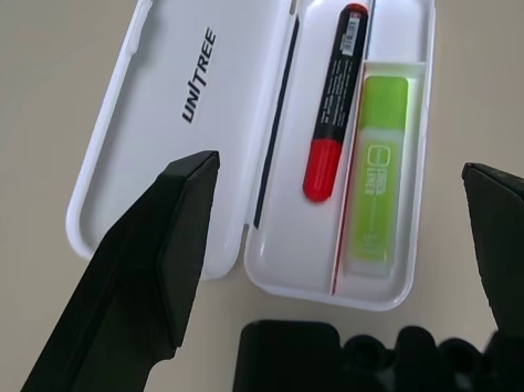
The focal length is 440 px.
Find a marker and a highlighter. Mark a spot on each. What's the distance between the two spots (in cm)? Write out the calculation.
Marker: at (334, 99), depth: about 24.9 cm
Highlighter: at (379, 172), depth: about 23.3 cm
Gap across the image: about 4.7 cm
Depth gap = 24.9 - 23.3 = 1.6 cm
Straight-line distance = sqrt(gap across the image^2 + depth gap^2) = sqrt(4.7^2 + 1.6^2) = 5.0 cm
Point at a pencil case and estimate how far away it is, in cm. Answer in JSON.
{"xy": [157, 112], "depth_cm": 20.5}
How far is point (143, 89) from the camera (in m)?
0.200
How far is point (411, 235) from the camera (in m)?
0.226
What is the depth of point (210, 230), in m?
0.225
